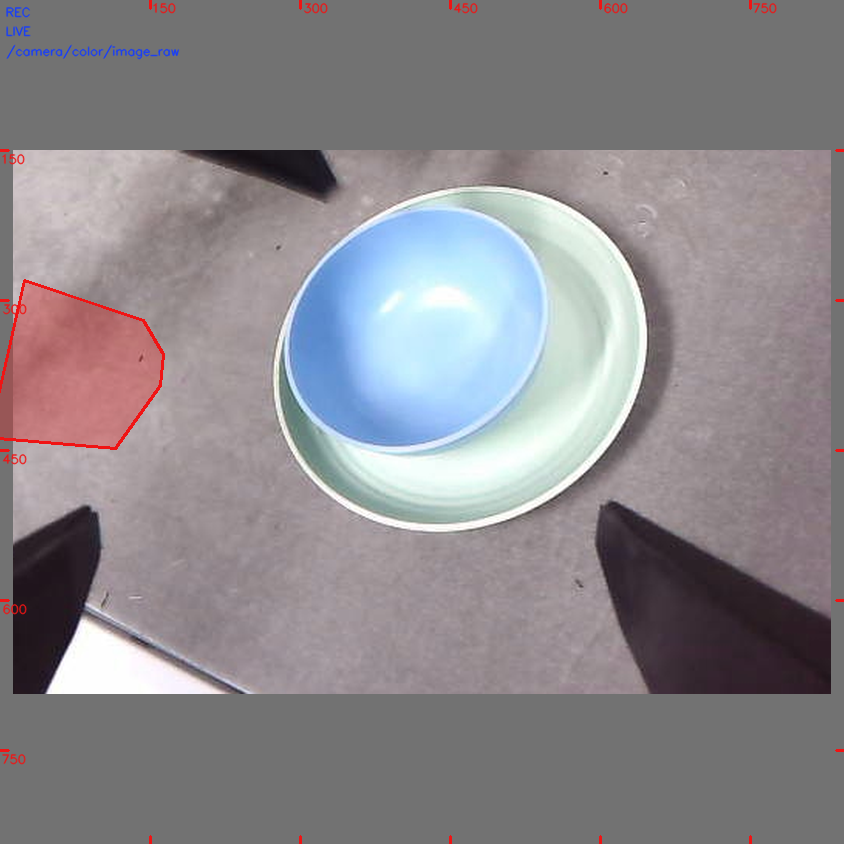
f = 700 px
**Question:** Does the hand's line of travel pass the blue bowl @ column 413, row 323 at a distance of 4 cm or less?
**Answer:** no

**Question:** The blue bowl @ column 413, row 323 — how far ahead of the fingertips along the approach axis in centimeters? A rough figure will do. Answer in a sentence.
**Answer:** Along the tool axis, the blue bowl @ column 413, row 323 sits beyond the tool tip by 29 cm.

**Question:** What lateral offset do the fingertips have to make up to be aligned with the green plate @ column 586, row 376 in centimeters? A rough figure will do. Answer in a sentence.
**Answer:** The side offset from the fingertips to the green plate @ column 586, row 376 works out to 12 cm right.

